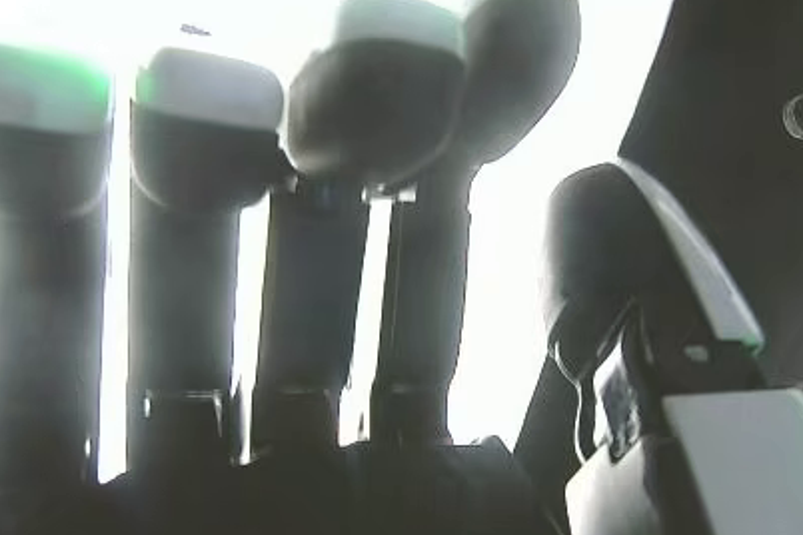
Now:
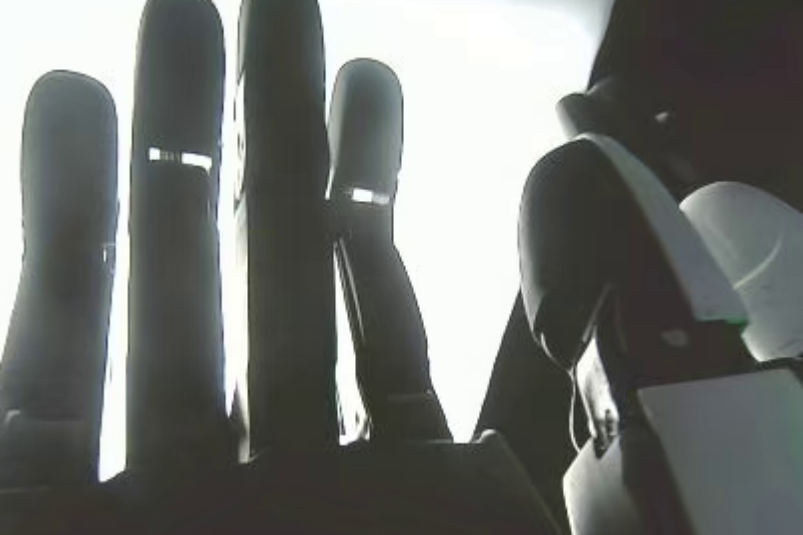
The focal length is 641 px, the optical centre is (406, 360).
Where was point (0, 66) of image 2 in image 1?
[32, 19]
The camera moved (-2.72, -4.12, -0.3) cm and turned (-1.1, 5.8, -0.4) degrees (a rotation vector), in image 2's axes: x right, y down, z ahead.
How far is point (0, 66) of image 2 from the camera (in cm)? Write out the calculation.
Same point in image 1: (32, 19)
Lens distortion: too large to triangulate
Estimated depth: about 29.3 cm
